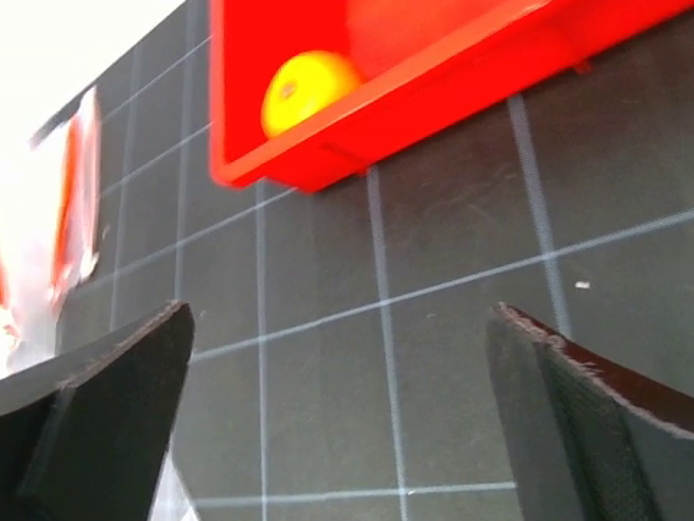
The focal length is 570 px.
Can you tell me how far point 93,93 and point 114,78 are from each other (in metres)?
0.042

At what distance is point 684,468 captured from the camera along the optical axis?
0.212 feet

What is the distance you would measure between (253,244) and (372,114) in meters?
0.168

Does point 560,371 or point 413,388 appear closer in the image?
point 560,371

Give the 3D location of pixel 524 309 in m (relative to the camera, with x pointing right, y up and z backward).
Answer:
(0.092, -0.025, -0.292)

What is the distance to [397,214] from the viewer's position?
1.178ft

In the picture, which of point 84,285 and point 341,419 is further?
point 84,285

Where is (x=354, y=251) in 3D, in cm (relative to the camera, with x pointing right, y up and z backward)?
(0.5, 0.6, -37.4)

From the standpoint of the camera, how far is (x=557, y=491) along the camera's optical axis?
0.339ft

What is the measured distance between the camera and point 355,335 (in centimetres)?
35.7

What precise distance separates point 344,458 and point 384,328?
81 millimetres

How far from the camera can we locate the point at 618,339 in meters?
0.261

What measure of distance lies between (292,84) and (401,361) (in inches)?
7.38

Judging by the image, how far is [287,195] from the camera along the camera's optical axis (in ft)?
1.411

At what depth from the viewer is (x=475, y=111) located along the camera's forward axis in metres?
0.334

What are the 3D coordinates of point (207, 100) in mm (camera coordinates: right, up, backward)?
(-134, 153, -537)

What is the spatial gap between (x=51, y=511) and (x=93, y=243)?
576 millimetres

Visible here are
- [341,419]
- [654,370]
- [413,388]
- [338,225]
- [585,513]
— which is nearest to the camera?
[585,513]

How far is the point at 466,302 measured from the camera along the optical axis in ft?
1.030

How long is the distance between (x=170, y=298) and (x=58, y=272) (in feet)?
0.735

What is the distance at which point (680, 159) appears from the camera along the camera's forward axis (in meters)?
0.263

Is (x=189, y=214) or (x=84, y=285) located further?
(x=84, y=285)

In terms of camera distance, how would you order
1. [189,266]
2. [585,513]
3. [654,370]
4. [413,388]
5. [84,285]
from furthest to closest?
[84,285]
[189,266]
[413,388]
[654,370]
[585,513]
